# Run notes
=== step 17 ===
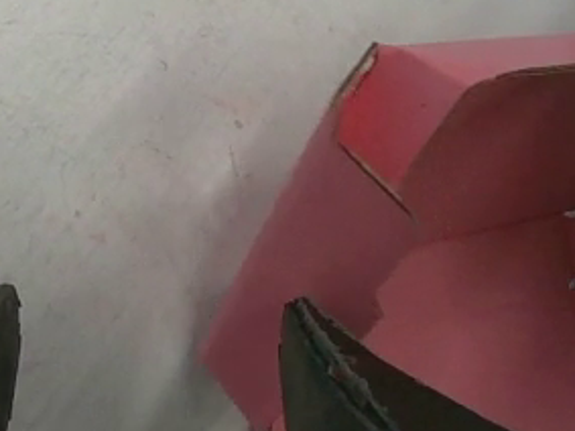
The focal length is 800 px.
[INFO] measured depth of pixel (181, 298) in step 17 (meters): 0.196
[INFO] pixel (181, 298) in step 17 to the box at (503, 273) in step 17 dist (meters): 0.094
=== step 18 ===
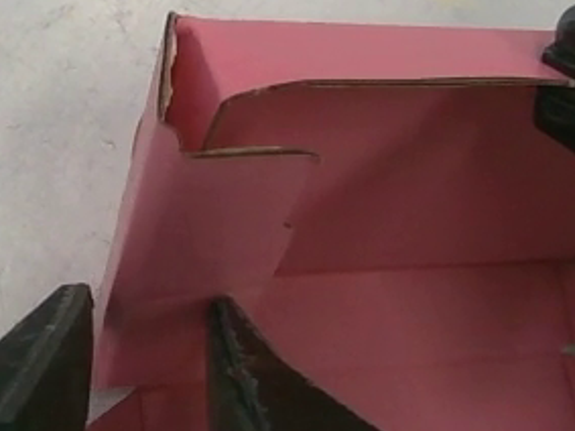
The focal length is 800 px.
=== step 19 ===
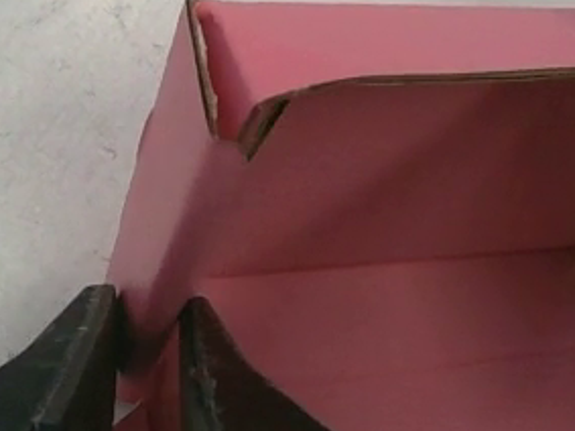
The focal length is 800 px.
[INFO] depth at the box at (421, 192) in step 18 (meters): 0.165
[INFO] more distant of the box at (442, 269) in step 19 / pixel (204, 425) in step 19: box at (442, 269) in step 19
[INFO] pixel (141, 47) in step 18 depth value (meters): 0.196
